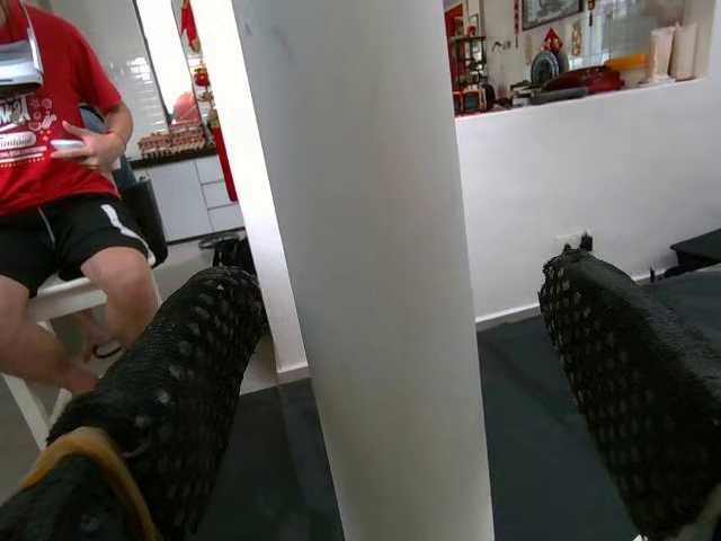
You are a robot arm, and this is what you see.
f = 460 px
> Looking at this photo, what's the depth of point [106, 142]?
A. 1132 millimeters
B. 1619 millimeters
A
> Estimate how far point [376, 246] lies from point [126, 224] in the physical scene.
A. 1910 millimeters
B. 640 millimeters
C. 3300 millimeters
D. 1106 millimeters
D
> From the camera's point of view, which is nearer: point [126, 224] or point [376, 246]?
A. point [126, 224]
B. point [376, 246]
B
> Tell me how far into the scene point [245, 180] sits, measured from the camera.
A. 1118 millimeters
B. 743 millimeters
C. 494 millimeters
A
> Is point [100, 388] nearer than 30 millimeters to the camera or not?
A. No
B. Yes
A
> Give the 3D distance separating point [245, 180] and point [56, 189].
A. 432 millimeters
B. 697 millimeters
A
